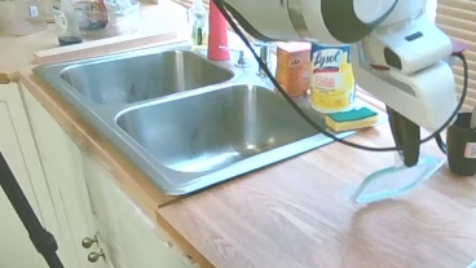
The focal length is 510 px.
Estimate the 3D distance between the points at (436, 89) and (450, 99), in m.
0.023
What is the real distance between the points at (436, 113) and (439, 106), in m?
0.008
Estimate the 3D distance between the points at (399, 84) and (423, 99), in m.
0.066
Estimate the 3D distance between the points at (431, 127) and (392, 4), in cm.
15.0
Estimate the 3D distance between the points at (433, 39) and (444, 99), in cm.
6.8
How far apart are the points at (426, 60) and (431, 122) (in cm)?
7.2
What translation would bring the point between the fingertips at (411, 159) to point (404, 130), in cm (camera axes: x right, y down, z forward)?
-2.0, -3.9, -4.7
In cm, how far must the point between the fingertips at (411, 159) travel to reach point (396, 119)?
7.2
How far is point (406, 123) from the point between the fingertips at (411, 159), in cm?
7.8
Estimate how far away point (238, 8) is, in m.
0.555
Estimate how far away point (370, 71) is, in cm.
68.6
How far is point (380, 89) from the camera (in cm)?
67.9
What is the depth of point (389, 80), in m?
0.648
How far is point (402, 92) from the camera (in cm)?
62.3
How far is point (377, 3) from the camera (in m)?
0.508
